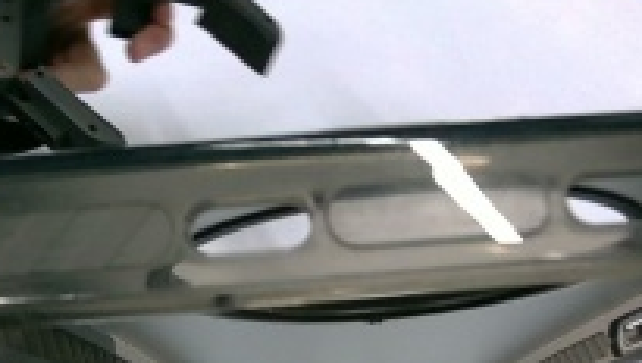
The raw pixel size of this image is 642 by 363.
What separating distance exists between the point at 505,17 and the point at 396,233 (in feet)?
1.568

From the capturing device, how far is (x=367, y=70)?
45.3cm

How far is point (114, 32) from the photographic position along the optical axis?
318 mm

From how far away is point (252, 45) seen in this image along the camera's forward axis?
30.4 cm

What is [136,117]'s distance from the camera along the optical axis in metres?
0.434

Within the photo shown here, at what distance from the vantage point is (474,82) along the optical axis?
431 mm

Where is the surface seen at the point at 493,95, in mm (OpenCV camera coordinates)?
(105, -52, 419)

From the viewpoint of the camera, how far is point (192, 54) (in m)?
0.490

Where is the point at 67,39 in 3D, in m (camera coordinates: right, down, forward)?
(-0.109, -0.061, 0.297)

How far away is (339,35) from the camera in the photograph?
0.492 metres

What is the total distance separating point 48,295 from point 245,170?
0.016 m

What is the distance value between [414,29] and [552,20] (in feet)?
0.311

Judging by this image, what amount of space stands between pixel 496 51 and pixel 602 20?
0.274 feet

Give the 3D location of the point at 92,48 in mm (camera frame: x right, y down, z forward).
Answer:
(-102, -59, 310)

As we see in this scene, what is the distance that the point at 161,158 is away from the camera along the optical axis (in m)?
0.046

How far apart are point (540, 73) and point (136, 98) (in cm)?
25.9

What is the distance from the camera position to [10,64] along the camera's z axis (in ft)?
0.752
